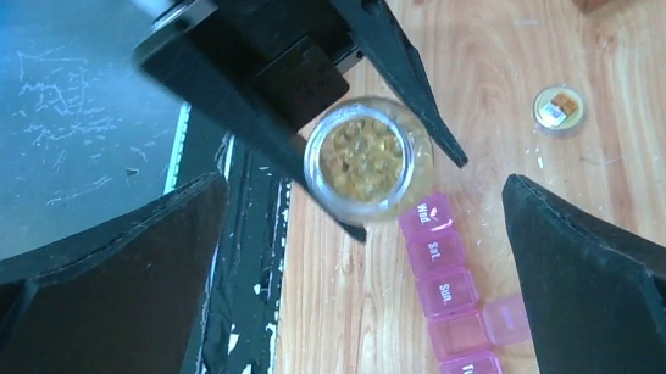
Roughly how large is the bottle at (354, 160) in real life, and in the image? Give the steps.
Actual size ≈ 4.7 cm
Endpoints: (304, 163), (432, 157)
Apparent size = √((432 − 304)² + (163 − 157)²) = 128 px
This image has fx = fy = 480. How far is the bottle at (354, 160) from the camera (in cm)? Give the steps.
Depth = focal length × actual size ÷ apparent size = 480 × 4.7 ÷ 128 = 17.6 cm
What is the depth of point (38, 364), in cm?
6.9
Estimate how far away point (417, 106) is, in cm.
20.4
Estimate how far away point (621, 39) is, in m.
0.398
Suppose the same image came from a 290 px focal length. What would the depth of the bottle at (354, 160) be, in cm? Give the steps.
Depth = focal length × actual size ÷ apparent size = 290 × 4.7 ÷ 128 = 10.6 cm
